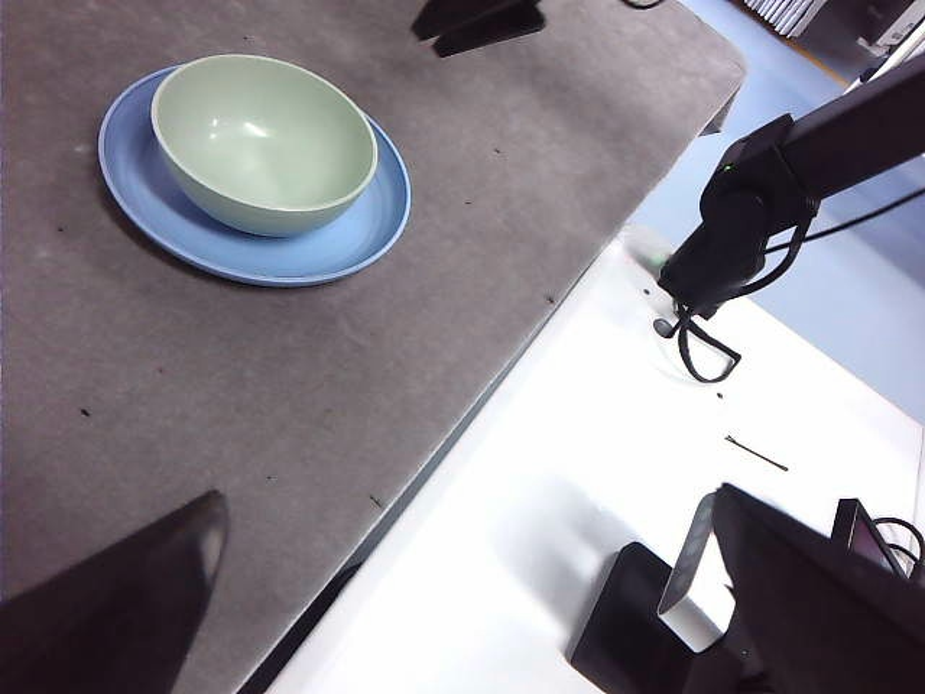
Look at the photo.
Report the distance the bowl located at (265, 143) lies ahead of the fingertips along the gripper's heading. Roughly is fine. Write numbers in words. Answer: Thirty-nine centimetres
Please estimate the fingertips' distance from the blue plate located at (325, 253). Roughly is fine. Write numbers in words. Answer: Thirty-five centimetres
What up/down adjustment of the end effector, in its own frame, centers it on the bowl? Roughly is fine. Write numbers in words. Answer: Four centimetres up
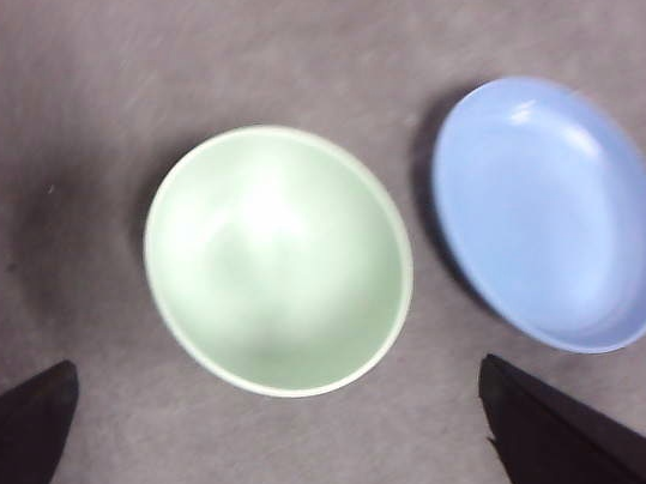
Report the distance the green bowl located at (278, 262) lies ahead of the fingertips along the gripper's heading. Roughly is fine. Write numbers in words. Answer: Eighteen centimetres
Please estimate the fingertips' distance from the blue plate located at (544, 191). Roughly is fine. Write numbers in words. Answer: Thirty-five centimetres
